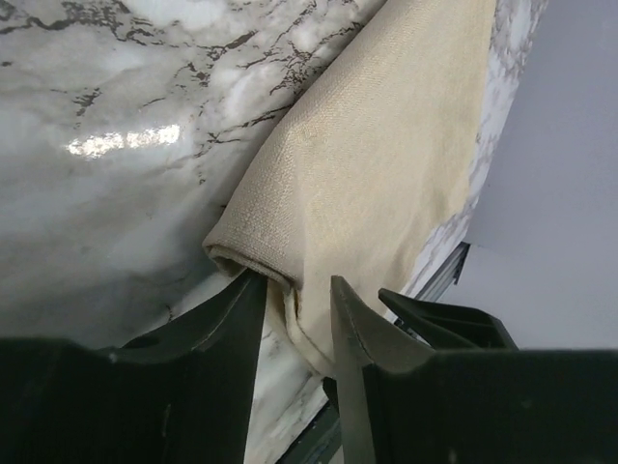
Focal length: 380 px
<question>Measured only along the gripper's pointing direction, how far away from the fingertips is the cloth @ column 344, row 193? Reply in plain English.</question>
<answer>Counting only the direction the gripper points, the cloth @ column 344, row 193 is ahead of the jaw tips by 6.9 cm.</answer>
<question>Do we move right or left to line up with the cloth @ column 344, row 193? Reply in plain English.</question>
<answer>Compared with the jaws, the cloth @ column 344, row 193 is off to the right.</answer>
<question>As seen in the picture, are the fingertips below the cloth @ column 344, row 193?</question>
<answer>Yes.</answer>
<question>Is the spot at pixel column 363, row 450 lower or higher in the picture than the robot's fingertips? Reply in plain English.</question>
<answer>The spot at pixel column 363, row 450 is lower in the picture.</answer>
